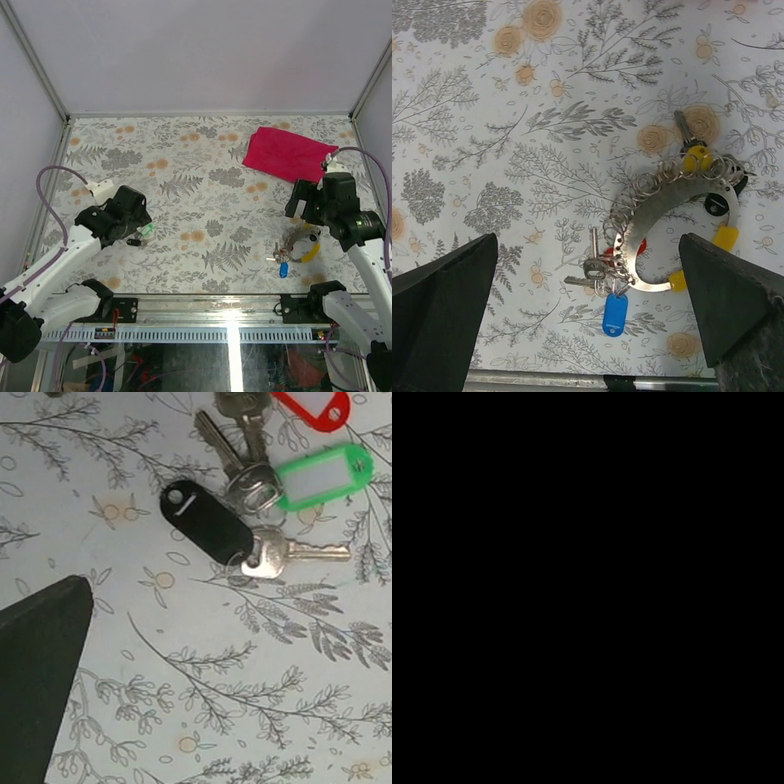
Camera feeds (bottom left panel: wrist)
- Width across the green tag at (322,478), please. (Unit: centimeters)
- 2.3 centimeters.
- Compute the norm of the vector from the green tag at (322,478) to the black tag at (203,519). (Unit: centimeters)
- 5.7 centimeters.
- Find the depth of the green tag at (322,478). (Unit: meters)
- 0.246 meters.
